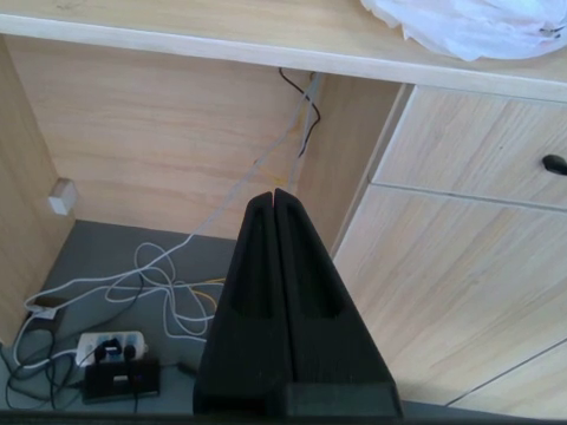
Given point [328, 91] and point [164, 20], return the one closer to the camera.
point [164, 20]

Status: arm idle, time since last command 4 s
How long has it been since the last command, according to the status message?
It has been 4 s since the last command.

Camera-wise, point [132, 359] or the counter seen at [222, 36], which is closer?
counter seen at [222, 36]

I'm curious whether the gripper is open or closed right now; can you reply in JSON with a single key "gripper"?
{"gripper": "closed"}

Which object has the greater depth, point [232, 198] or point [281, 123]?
point [232, 198]

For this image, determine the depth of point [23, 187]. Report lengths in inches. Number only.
38.6

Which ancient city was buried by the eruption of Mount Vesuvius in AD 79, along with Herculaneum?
Pompeii was buried along with Herculaneum in that eruption.

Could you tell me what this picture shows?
A black gripper points toward a light wooden desk with drawer fronts on the right, a white plastic bag on top, and tangled cables with a power strip on the grey floor underneath.

